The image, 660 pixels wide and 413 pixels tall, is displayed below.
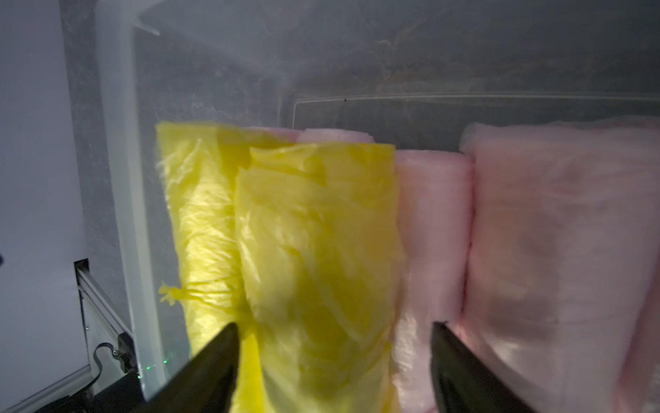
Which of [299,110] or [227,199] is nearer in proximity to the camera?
[227,199]

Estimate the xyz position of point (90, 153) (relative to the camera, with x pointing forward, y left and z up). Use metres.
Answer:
(0.380, 0.381, 0.079)

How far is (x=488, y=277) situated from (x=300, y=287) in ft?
0.22

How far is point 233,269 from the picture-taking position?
0.09 m

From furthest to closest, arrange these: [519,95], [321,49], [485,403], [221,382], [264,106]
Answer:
1. [264,106]
2. [321,49]
3. [519,95]
4. [221,382]
5. [485,403]

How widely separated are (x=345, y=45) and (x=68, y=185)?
1.960ft

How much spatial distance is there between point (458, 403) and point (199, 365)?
0.08 meters

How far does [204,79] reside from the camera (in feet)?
0.69

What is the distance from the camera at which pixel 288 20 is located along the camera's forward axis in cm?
15.8

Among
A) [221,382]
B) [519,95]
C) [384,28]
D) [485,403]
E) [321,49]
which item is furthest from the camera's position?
[321,49]

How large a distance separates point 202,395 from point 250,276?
34 mm

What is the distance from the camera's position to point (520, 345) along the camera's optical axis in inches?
3.23

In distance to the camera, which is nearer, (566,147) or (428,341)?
(566,147)

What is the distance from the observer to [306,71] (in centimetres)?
15.8

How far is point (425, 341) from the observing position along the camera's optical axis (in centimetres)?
9.6

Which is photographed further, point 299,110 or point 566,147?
point 299,110

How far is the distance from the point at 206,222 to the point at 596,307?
0.12 meters

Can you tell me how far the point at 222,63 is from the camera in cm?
19.6

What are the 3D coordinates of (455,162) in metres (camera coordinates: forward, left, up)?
(0.082, -0.044, 0.014)

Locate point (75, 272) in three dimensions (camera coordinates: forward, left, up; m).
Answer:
(0.530, 0.560, -0.135)

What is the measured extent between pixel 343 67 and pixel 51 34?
1.726 feet

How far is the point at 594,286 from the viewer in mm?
68

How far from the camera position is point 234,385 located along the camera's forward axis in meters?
0.09
